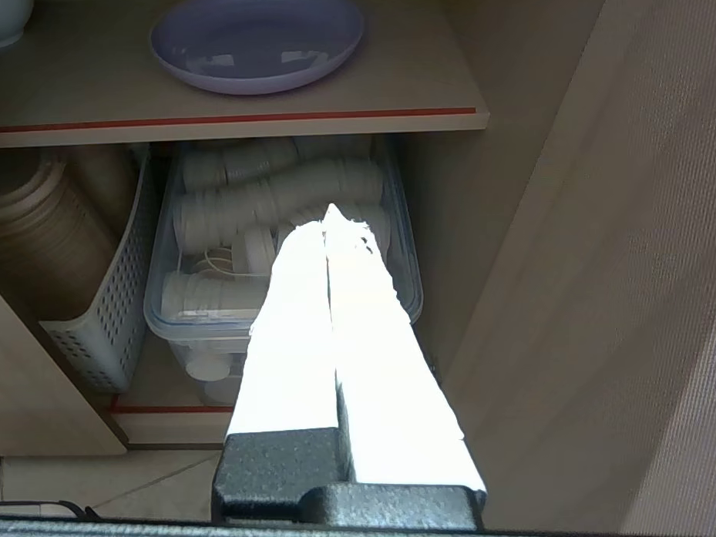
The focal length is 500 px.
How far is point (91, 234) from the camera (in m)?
0.59
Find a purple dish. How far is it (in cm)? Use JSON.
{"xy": [258, 37], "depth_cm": 50.0}
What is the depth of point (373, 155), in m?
0.71
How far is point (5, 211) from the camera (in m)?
0.49
